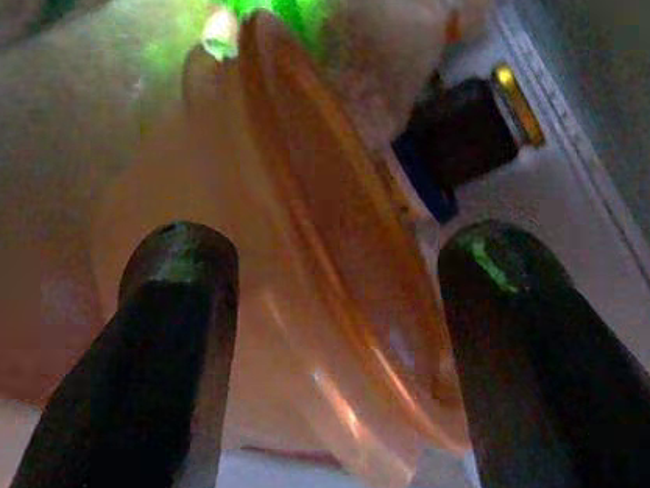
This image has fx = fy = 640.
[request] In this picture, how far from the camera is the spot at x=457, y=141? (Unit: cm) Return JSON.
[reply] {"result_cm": 46.2}
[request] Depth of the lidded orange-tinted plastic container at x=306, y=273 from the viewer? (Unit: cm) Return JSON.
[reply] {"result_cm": 12.4}
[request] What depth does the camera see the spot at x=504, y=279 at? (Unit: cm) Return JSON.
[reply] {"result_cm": 8.3}
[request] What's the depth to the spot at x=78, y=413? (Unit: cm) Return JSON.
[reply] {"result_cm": 6.2}
